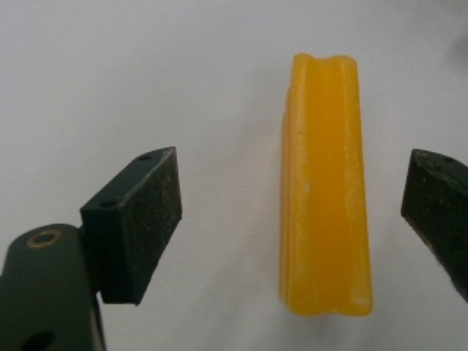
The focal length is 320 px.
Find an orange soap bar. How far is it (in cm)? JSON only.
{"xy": [325, 281], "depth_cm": 11.2}
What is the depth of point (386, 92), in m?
0.211
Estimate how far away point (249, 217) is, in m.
0.185
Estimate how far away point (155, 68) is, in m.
0.210
